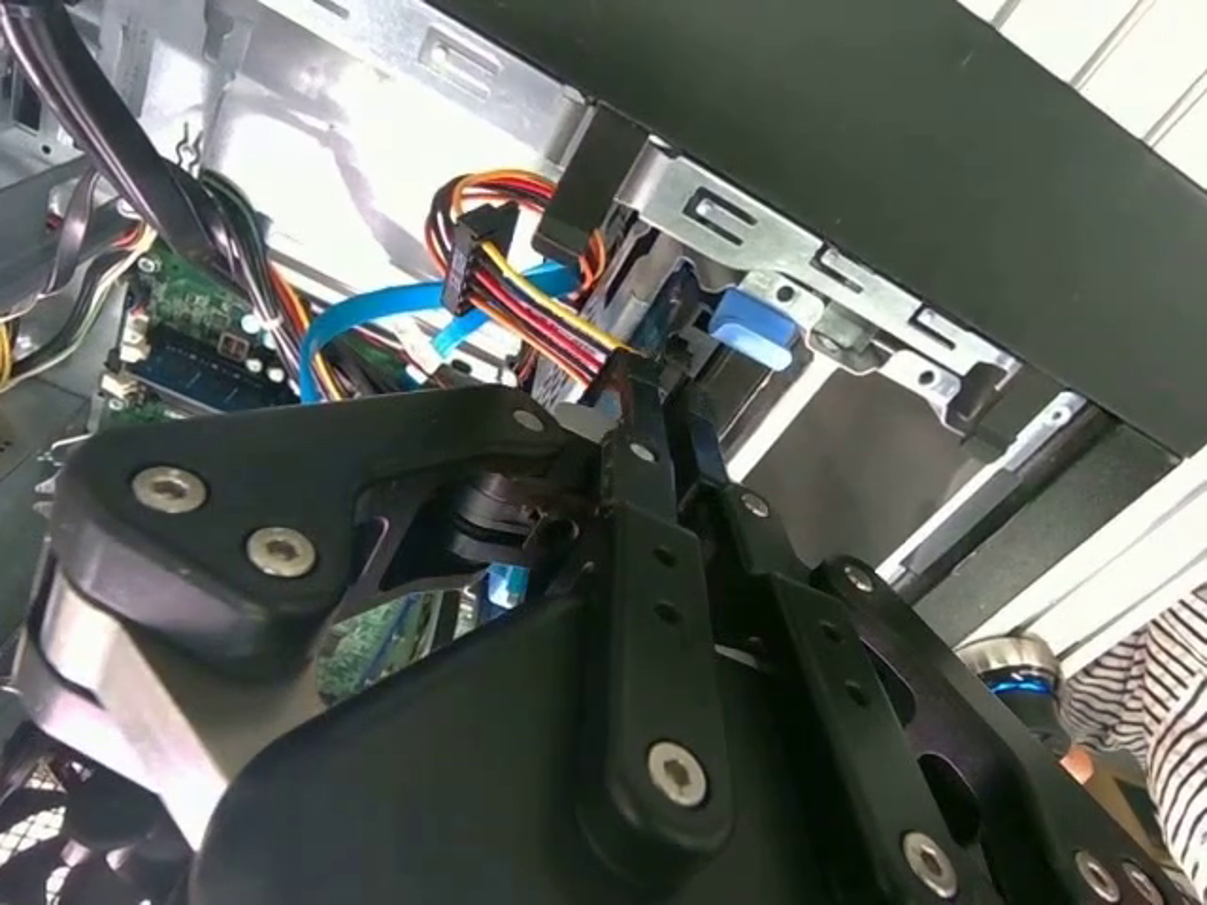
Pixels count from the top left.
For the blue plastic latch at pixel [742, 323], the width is 1.0 centimetres.
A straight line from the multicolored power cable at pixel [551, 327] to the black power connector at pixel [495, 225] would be 2.4 centimetres long.
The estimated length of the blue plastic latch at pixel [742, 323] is 1.6 centimetres.
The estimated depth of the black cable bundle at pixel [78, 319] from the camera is 29.9 centimetres.
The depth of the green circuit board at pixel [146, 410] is 32.3 centimetres.
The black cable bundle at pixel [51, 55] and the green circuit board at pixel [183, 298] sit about 16.3 centimetres from each other.
